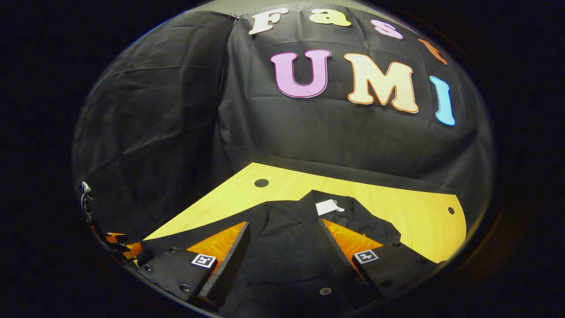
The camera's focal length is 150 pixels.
**Question:** Along the camera's depth axis, how much farther is the spot at 376,169 than the tabletop @ 397,207? Report lengths in millimetres.
**Answer:** 273

**Question:** Please give distance of the tabletop @ 397,207 from the spot at 229,80. Report lengths in millimetres.
**Answer:** 1061

**Question:** is the camera less than 500 millimeters away from the garment @ 287,247
**Answer:** Yes.

